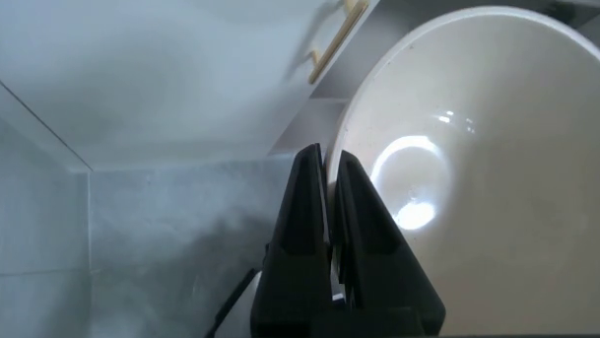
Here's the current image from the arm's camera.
| estimated depth of pixel <245, 229> (inches) | 35.8 |
| estimated depth of pixel <146, 64> (inches) | 13.6 |
| estimated depth of pixel <49, 279> (inches) | 21.6 |
| estimated depth of pixel <105, 184> (inches) | 32.3 |
| estimated depth of pixel <530, 68> (inches) | 5.7 |
| estimated depth of pixel <451, 260> (inches) | 6.9 |
| pixel <105, 184> / pixel <485, 202> distance (inches) | 34.5 |
| lens-to-pixel <485, 202> distance (inches) | 7.0 |
